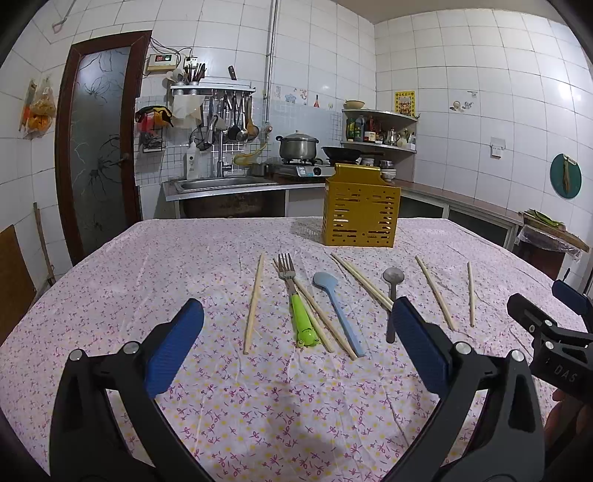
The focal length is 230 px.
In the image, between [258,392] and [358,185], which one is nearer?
[258,392]

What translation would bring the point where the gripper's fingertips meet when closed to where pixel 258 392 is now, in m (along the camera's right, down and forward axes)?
(-0.030, 0.094, 0.025)

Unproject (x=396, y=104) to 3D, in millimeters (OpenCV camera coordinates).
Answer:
(1035, -1368, 1927)

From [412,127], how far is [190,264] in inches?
89.25

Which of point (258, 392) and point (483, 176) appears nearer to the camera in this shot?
point (258, 392)

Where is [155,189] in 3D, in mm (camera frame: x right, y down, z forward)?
(-929, -310, 1282)

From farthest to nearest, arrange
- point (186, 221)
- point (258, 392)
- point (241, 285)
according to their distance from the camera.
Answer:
1. point (186, 221)
2. point (241, 285)
3. point (258, 392)

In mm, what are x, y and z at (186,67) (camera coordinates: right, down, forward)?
(-709, -1092, 1055)

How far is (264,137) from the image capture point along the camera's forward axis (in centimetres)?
155.6

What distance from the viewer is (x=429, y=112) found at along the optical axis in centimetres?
165.3

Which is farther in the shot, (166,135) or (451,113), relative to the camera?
(451,113)

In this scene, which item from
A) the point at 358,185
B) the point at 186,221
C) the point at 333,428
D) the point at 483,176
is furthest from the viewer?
the point at 483,176

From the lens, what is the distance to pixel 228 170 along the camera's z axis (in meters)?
1.406

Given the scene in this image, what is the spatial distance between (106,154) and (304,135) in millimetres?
1314

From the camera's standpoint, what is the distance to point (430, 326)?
7.5 cm

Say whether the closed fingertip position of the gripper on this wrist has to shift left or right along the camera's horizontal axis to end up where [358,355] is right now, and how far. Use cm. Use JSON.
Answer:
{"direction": "right", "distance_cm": 6.2}

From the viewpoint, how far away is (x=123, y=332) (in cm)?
18.5

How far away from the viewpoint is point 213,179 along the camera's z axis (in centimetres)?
133.5

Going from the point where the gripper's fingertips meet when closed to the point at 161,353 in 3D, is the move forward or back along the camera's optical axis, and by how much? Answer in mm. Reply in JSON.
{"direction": "back", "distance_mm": 67}

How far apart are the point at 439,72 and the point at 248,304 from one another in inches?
95.61

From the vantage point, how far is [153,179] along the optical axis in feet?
4.121

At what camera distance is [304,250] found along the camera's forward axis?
42.5 centimetres

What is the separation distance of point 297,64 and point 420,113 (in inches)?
48.68

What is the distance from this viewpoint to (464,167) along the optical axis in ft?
4.994

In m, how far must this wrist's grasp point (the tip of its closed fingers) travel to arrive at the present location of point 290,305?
0.152

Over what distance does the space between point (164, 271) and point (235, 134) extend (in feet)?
4.164

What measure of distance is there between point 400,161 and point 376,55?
4.370 feet
